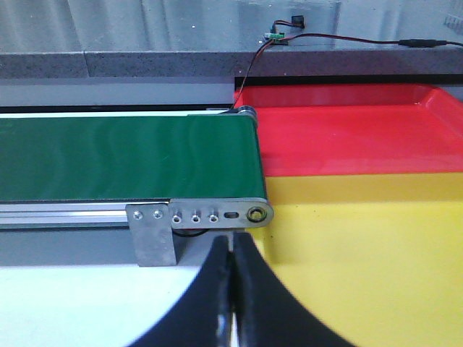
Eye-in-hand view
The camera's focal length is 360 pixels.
In normalised coordinates running from -1 at the left edge to +1 at the right edge, is the red tray at (335, 129)'s horizontal coordinate positive or negative?
positive
Which half of the frame is the worse place to drop a tool that must not touch the part of the red tray at (335, 129), left or right?
right
